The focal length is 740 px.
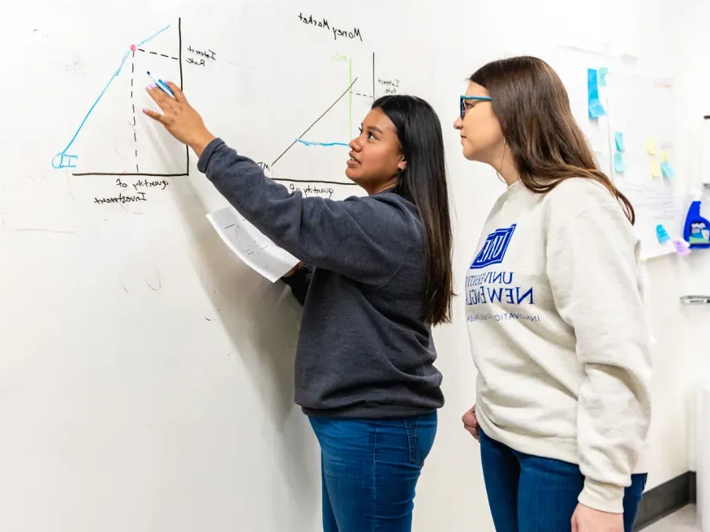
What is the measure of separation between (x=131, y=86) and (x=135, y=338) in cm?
49

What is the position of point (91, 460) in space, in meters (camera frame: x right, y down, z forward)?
(-0.50, 0.37, 1.39)

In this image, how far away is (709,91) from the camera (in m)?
3.21

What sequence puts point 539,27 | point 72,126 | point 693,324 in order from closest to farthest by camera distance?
point 72,126 < point 539,27 < point 693,324

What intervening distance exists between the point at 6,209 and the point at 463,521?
1614 millimetres

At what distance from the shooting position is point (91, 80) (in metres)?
1.38

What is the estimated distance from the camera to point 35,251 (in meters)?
1.31

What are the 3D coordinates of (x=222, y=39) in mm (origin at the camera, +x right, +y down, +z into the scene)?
(-285, -488, 1586)

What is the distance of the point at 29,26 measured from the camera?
50.9 inches

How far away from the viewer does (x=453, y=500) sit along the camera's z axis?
2212mm

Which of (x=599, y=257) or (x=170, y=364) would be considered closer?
(x=599, y=257)

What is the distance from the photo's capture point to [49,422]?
52.3 inches

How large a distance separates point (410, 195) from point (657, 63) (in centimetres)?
203

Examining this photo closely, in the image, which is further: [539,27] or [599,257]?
[539,27]

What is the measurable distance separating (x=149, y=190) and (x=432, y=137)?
597mm

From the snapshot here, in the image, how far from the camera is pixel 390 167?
1576 mm

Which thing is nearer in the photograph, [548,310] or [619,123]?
[548,310]

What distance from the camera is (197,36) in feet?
5.05

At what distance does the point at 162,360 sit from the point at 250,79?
0.65m

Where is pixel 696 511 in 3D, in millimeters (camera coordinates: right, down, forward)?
(1485, 1067, 3180)

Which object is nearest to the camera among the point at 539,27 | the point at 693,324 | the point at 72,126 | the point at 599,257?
the point at 599,257

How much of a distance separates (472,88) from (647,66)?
200cm

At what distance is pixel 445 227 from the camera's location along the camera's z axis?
5.10ft
